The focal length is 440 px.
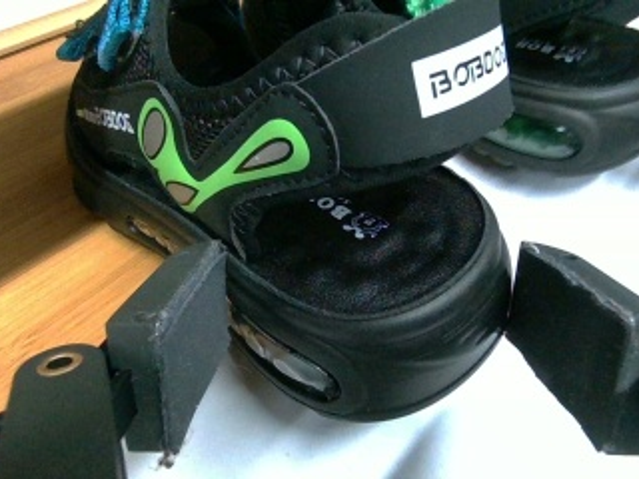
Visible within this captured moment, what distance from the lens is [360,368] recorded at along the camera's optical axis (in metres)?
0.10

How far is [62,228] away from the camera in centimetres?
15.9

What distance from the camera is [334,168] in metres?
0.09

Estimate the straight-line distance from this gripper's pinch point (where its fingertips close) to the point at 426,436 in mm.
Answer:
51

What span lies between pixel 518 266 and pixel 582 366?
0.02m

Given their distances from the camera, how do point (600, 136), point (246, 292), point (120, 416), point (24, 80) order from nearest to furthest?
point (120, 416), point (246, 292), point (600, 136), point (24, 80)

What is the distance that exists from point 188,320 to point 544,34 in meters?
0.17

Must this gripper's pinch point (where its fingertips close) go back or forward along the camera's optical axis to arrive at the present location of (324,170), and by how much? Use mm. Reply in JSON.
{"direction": "back", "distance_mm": 23}

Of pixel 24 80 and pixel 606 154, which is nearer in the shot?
pixel 606 154

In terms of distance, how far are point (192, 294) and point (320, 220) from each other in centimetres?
4.0

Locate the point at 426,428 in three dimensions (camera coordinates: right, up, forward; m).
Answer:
(0.030, -0.053, 0.121)

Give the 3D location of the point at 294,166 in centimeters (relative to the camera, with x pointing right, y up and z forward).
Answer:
(-0.5, 1.6, 9.3)

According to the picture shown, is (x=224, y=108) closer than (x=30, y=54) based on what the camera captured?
Yes

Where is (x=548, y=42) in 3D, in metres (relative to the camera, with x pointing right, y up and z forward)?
(0.086, 0.074, 0.159)

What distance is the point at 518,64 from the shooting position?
0.505ft

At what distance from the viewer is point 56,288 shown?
143 mm

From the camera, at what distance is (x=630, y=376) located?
0.07 m

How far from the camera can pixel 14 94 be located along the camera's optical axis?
0.692 ft

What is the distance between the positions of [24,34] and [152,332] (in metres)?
0.26

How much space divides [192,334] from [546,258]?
0.07 m

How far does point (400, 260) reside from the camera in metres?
0.09

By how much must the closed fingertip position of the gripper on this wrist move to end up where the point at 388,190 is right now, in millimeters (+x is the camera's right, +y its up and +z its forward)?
(3, 19, -15)

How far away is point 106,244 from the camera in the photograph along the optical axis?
154mm

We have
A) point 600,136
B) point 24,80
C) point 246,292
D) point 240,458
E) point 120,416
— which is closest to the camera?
point 120,416

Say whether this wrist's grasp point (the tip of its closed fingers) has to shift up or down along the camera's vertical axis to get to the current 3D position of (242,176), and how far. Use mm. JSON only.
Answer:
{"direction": "up", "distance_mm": 22}

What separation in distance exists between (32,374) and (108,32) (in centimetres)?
10.1

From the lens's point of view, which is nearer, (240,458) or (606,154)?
(240,458)
